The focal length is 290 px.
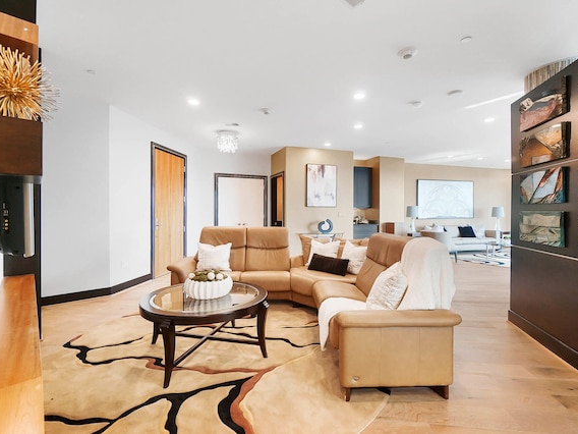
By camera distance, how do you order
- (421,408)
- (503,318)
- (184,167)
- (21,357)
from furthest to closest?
1. (184,167)
2. (503,318)
3. (421,408)
4. (21,357)

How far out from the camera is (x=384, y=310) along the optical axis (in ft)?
6.36

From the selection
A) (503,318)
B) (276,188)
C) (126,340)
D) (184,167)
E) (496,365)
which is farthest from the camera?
(276,188)

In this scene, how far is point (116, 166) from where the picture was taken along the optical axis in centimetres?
429

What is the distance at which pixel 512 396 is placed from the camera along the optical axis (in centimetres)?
190

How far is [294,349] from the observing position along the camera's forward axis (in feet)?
8.37

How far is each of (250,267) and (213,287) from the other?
5.23 feet

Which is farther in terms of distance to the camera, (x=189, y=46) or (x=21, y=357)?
(x=189, y=46)

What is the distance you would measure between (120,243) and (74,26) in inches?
113

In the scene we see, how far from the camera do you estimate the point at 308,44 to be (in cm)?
255

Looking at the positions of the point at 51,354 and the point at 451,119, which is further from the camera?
the point at 451,119

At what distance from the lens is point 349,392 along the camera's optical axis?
1.88 m

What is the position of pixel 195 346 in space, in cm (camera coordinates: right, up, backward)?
(-77, -108, -244)

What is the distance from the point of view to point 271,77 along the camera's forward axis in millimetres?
3226

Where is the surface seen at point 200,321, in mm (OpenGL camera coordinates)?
(-624, -743, -2087)

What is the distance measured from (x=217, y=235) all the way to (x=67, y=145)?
224 centimetres

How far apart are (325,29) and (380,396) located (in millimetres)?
2773

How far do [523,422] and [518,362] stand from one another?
859 millimetres

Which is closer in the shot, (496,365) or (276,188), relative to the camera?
(496,365)

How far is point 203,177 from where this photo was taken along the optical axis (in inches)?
272

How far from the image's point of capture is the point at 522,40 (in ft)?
7.90

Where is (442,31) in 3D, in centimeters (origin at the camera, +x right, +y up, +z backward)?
(125, 152, -232)

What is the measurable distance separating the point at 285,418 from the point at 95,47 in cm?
336
